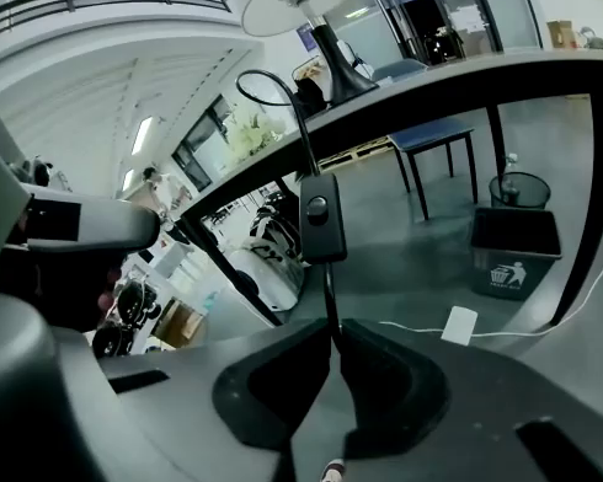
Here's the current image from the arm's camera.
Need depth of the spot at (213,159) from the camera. Maybe 4.58m.
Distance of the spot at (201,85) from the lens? That's 3.14m.
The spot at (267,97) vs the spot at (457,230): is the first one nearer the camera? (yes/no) No
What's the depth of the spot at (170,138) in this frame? Looks like 4.48m.
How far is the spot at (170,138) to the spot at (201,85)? Close to 2.08m.
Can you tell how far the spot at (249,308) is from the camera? Depth: 1.26m.
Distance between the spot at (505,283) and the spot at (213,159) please Just about 5.64m.
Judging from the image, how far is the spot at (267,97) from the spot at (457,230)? Around 3.55m, point to point.
